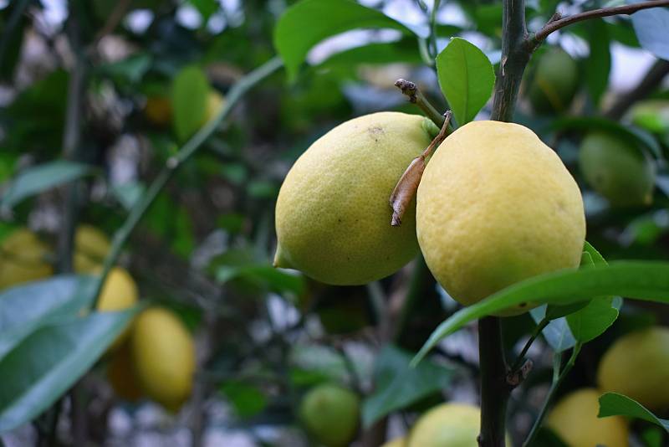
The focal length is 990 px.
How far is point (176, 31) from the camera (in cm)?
77.4
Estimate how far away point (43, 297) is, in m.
0.586
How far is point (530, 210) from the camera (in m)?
0.284
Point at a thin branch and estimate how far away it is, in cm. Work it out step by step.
Pixel: (180, 160)
Endpoints: (92, 305), (275, 57)
Apparent size = sqrt((275 - 92)**2 + (305 - 57)**2) = 308 px
Physical size ~ 17.7 cm
Distance = focal length * physical size / apparent size = 990 * 17.7 / 308 = 56.9 cm
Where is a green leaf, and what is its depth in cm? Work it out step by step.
Pixel: (400, 383)
Endpoints: (362, 405), (436, 364)
Apparent size = sqrt((436 - 362)**2 + (405 - 364)**2) = 85 px
Physical size ~ 4.2 cm
Distance = focal length * physical size / apparent size = 990 * 4.2 / 85 = 48.9 cm
